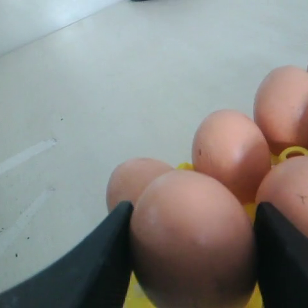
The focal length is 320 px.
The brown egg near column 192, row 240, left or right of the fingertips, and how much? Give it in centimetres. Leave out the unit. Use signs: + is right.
-0.1
